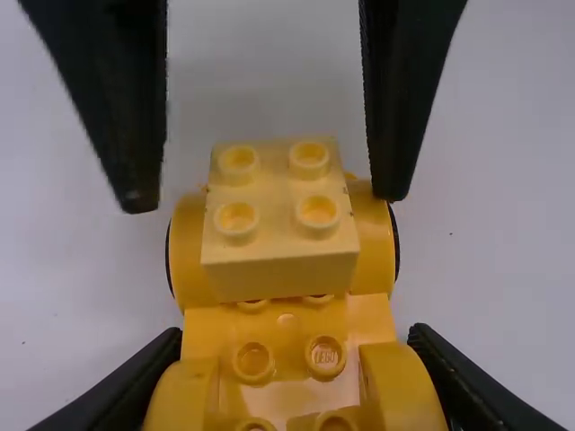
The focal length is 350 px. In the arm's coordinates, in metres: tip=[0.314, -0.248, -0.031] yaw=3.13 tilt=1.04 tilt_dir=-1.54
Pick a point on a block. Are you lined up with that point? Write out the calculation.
Block: at (280, 238)
Going straight down, the gripper lands at: (297, 346)
Gap right in the image ≈ 0.000 m
Gap up in the image ≈ 0.012 m
Image right, in the arm's axes = (cos(yaw), sin(yaw)) = (cos(3.13), sin(3.13)) = (-1.000, 0.012)
Image up, in the arm's axes = (-sin(yaw), cos(yaw)) = (-0.012, -1.000)
Move = gap right × image right + gap up × image up = 0.000 × (-1.000, 0.012) + 0.012 × (-0.012, -1.000) = (0.000, -0.012) m
New position = tip + move = (0.314, -0.248) + (0.000, -0.012) = (0.314, -0.260) m
Length of the move = √(0.000² + (-0.012)²) = 0.012 m
Lined up (within 0.02 m)? 0.012 < 0.02, so yes
